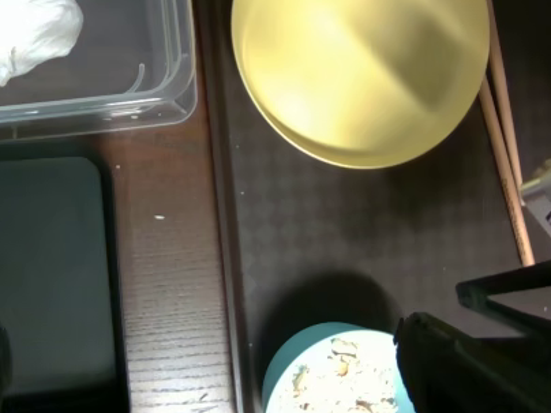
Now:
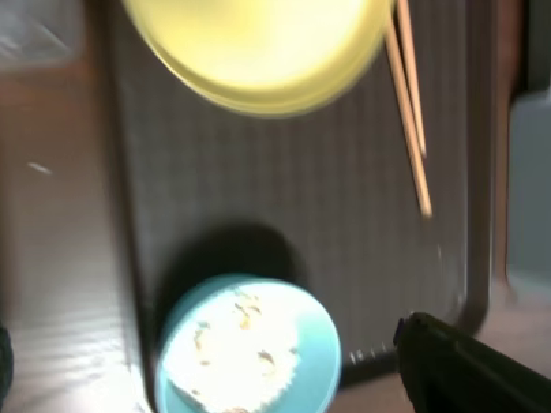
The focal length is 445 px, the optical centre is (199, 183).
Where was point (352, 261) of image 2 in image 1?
[450, 313]
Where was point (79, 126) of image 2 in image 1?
[194, 179]
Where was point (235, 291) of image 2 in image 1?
[332, 337]
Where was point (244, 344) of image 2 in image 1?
[342, 389]
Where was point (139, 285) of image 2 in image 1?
[243, 327]
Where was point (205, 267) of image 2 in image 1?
[303, 313]
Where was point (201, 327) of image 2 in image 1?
[300, 371]
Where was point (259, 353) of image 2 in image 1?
[357, 401]
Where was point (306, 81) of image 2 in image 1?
[402, 138]
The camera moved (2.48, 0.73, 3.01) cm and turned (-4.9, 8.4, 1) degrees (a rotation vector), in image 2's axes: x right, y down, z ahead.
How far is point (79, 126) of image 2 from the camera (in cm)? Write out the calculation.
Match in image 1: (194, 179)
Lens distortion: small
Corrected for the turn = (194, 179) rotated by (4.9, -8.4, -1) degrees = (128, 141)
Disparity in x = 128 - 79 = 49 px
Pixels from centre = 128 - 199 = -71 px
Depth = (focal length · move right - pixels from centre · move ahead) / disparity = (445 · 2.48 - (-71) · 3.01) / 49 = (1103.6 - (-213.71)) / 49 = 1317.31 / 49 = 26.9 cm
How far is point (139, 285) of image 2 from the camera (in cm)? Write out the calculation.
Match in image 1: (243, 327)
Lens distortion: small
Corrected for the turn = (243, 327) rotated by (4.9, -8.4, -1) degrees = (179, 285)
Disparity in x = 179 - 139 = 40 px
Pixels from centre = 179 - 199 = -20 px
Depth = (focal length · move right - pixels from centre · move ahead) / disparity = (445 · 2.48 - (-20) · 3.01) / 40 = (1103.6 - (-60.2)) / 40 = 1163.8 / 40 = 29.1 cm
